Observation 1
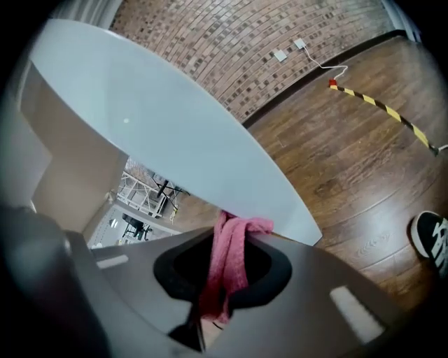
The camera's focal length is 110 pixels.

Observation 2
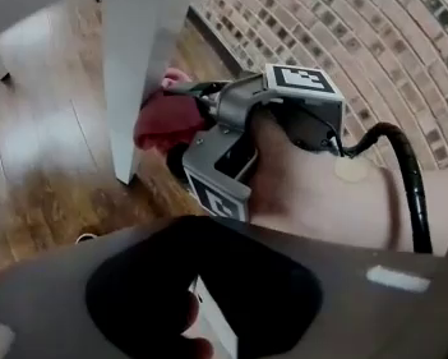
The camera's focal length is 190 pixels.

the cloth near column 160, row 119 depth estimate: 17 cm.
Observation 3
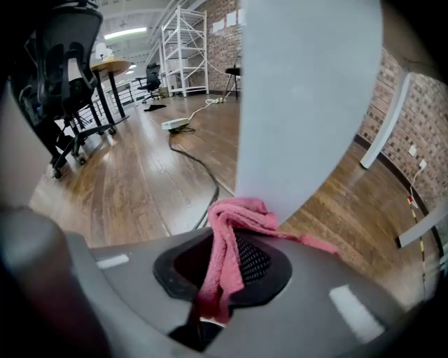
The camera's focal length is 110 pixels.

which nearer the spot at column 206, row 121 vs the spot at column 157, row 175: The spot at column 157, row 175.
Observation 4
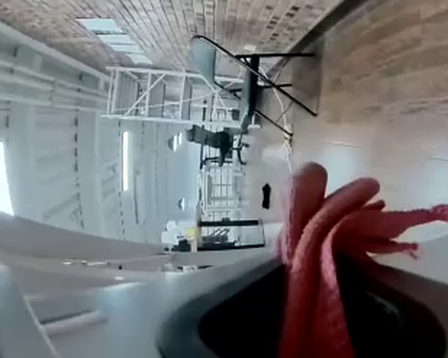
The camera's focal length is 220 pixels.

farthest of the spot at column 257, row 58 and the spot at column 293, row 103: The spot at column 293, row 103.
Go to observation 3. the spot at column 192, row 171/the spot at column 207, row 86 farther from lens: The spot at column 207, row 86.
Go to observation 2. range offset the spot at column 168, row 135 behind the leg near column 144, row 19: 10 cm.
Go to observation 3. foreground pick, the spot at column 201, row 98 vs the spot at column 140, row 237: The spot at column 140, row 237.
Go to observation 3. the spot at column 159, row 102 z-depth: 169 cm.
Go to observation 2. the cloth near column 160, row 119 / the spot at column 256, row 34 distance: 87 cm.
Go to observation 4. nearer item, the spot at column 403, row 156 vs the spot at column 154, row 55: The spot at column 403, row 156.
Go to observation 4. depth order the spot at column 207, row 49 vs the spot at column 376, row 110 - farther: The spot at column 207, row 49.
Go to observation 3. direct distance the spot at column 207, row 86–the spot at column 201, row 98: 92 cm.
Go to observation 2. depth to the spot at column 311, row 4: 52 cm.
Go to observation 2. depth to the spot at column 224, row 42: 90 cm.
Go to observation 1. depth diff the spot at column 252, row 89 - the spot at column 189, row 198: -58 cm.
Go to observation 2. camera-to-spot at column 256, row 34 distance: 75 cm.
